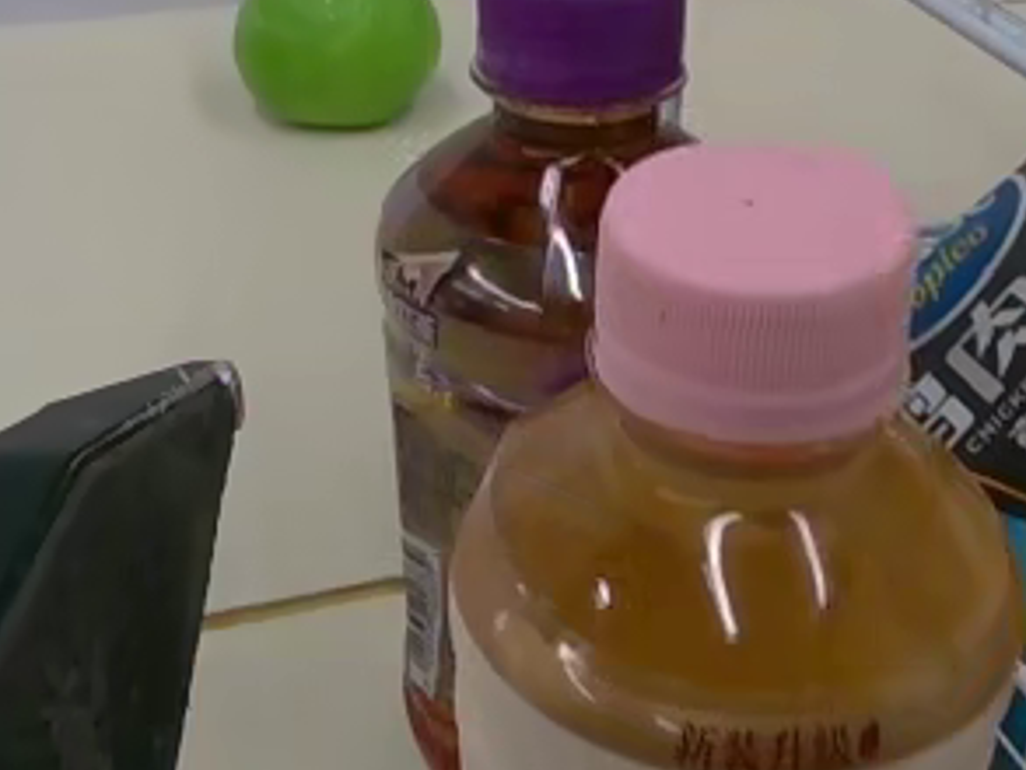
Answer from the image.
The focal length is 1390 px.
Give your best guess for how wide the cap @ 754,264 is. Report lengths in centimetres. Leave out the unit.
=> 2.8
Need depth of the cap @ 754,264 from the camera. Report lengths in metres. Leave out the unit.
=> 0.118
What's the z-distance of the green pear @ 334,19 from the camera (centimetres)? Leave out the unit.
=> 48.1
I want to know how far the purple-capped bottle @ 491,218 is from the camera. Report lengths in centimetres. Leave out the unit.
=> 19.9
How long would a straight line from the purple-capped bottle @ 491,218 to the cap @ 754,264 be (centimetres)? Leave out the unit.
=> 8.6
